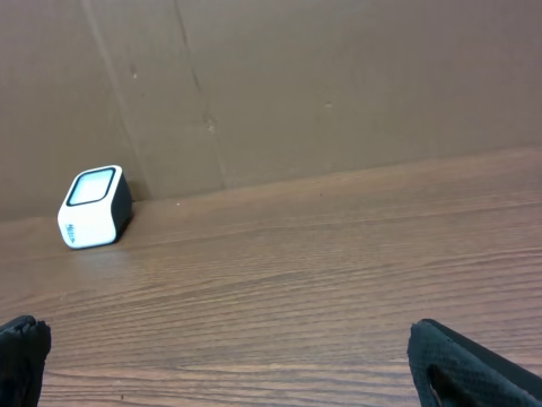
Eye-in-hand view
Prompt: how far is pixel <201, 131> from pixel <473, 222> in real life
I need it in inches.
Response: Just about 16.2 in.

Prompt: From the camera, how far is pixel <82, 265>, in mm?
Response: Maybe 504 mm.

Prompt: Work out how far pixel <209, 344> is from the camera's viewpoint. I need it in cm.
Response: Roughly 33.7 cm.

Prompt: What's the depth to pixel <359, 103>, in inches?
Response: Approximately 22.4 in.

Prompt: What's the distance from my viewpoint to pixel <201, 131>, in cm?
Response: I'd estimate 61.0 cm.

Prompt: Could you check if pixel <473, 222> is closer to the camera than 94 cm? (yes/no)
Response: Yes

